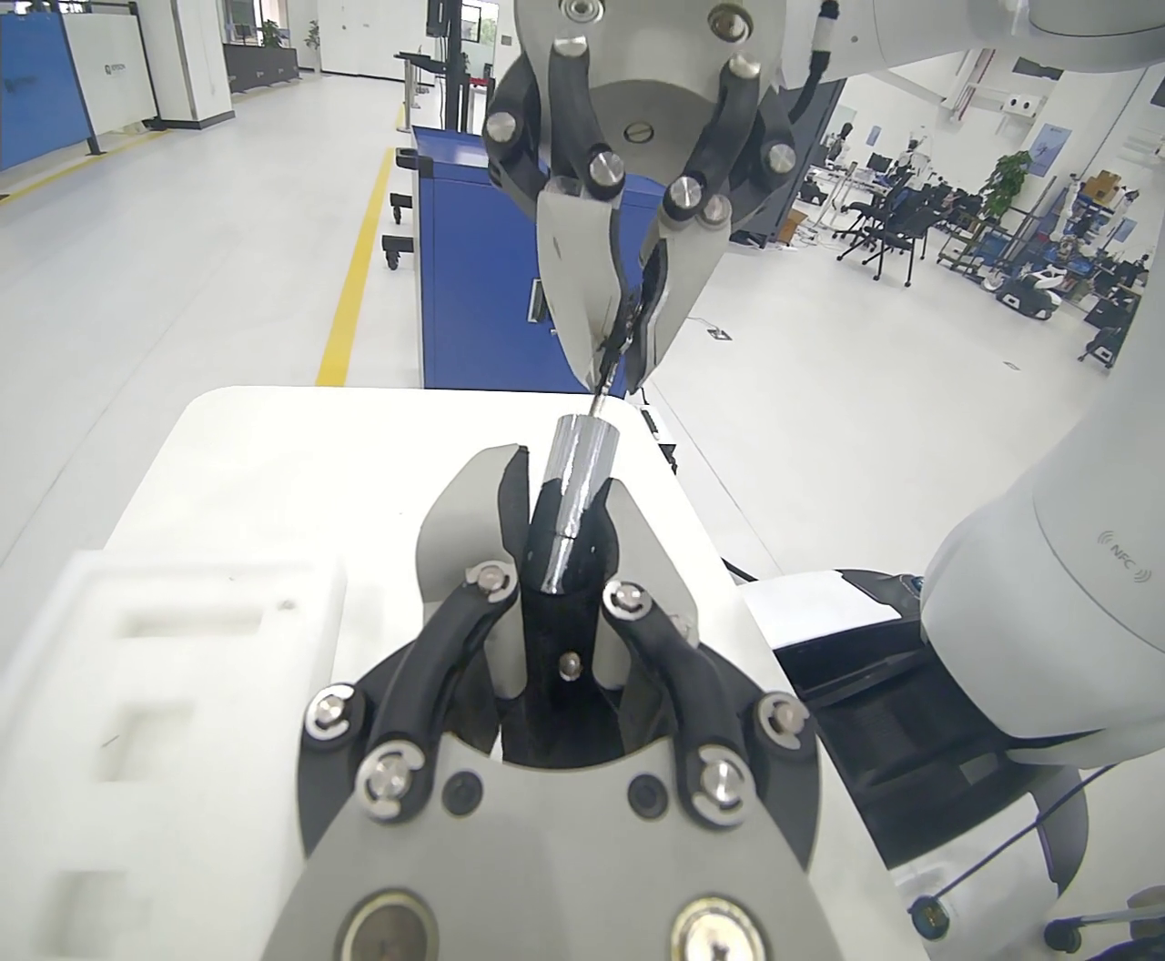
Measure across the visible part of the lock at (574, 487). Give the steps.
Real span ≈ 4.9 cm
Opposite edges: (549, 592), (592, 413)
Span in the image = √((592 − 549)² + (592 − 413)²) = 184 px
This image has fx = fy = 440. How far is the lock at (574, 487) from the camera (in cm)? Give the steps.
Distance from the camera = focal length × real span ÷ span in the image = 440 × 4.9 ÷ 184 = 11.7 cm
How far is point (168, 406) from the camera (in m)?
1.375
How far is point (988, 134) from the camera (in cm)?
524.0
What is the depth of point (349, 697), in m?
0.071
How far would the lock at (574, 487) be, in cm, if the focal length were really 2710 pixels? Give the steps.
Distance from the camera = focal length × real span ÷ span in the image = 2710 × 4.9 ÷ 184 = 72.2 cm
